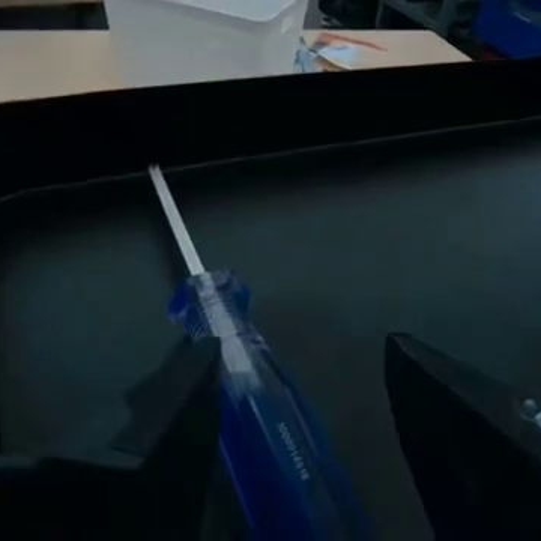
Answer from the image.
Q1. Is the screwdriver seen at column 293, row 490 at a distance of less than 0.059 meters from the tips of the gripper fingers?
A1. yes

